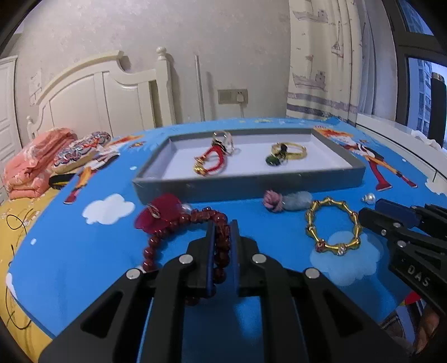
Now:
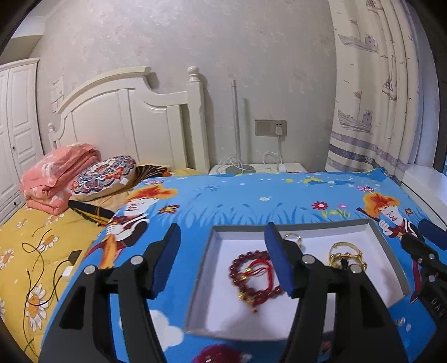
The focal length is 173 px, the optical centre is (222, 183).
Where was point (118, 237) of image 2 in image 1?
[93, 167]
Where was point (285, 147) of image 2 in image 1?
[247, 113]
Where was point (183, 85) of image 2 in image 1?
[152, 64]
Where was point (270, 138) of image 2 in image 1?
[232, 105]
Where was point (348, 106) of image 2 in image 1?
[301, 68]
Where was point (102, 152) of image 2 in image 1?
[78, 134]
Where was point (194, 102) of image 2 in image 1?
[161, 78]
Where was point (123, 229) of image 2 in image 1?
[98, 162]
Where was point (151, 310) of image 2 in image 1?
[112, 195]
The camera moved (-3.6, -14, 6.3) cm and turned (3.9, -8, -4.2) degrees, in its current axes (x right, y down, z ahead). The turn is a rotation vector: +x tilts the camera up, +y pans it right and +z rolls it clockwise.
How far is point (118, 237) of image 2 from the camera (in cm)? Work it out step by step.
Same point in image 1: (93, 167)
Lens distortion: too large to triangulate
Depth ~ 28.4 cm
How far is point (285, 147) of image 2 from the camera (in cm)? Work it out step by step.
Same point in image 1: (247, 113)
Lens distortion: too large to triangulate
Depth ~ 91.1 cm
